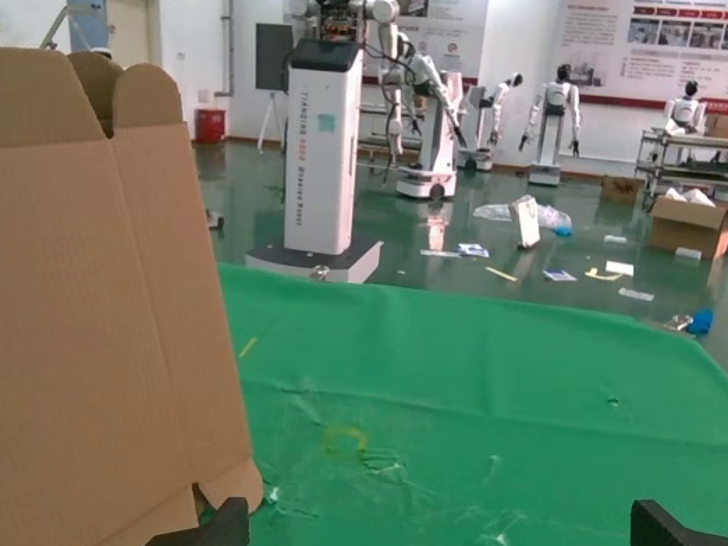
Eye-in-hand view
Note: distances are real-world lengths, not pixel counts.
Straight-line distance, pixel (705, 134) to pixel (508, 273)?
=> It's about 3.51 meters.
Please tell me the depth of pixel (35, 3) as seen from the camera.
=> Pixel (35, 3) sits about 4.72 meters away.
At what distance from the camera does pixel (705, 134) appear?
=> I'd estimate 5.21 meters.
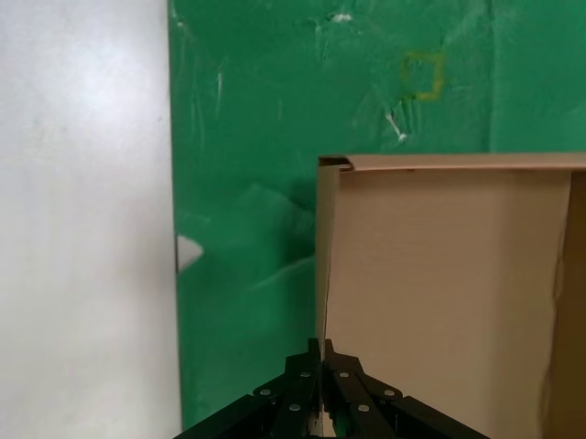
Straight-line distance, pixel (70, 251) to the cloth at pixel (248, 183)?
=> It's about 0.12 meters.
Please tell me the depth of the cloth at pixel (248, 183) as seen from the camera.
=> The cloth at pixel (248, 183) sits about 0.25 meters away.
At what distance from the camera does pixel (5, 258) appear?
=> I'd estimate 0.20 meters.
